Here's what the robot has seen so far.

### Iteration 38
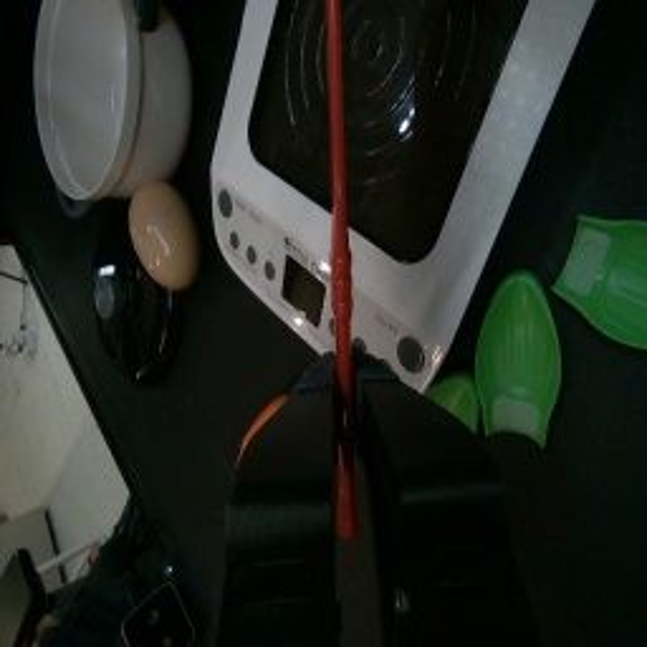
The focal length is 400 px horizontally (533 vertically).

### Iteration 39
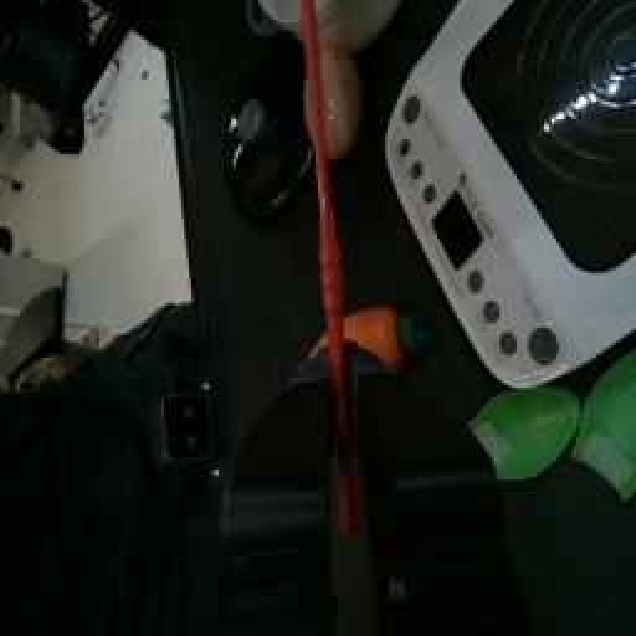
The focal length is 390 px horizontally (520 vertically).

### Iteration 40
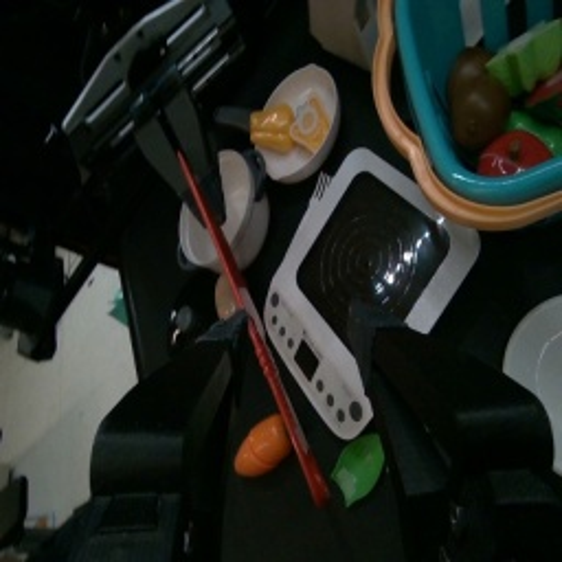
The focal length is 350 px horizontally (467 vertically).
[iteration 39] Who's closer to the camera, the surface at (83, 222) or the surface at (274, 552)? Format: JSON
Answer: {"estimate": "surface at (274, 552)"}
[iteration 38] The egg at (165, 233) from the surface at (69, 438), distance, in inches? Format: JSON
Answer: {"estimate_in": 80.5}
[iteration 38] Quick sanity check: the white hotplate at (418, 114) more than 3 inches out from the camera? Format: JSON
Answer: {"estimate": true}
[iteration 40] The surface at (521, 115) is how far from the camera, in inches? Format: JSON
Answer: {"estimate_in": 10.7}
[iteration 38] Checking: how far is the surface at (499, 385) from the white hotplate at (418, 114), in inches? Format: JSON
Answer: {"estimate_in": 3.7}
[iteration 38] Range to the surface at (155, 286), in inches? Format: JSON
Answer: {"estimate_in": 11.4}
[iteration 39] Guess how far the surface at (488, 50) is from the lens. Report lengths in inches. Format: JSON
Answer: {"estimate_in": 8.0}
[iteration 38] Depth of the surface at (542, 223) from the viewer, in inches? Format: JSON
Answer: {"estimate_in": 6.5}
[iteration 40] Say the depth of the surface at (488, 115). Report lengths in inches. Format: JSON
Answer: {"estimate_in": 10.6}
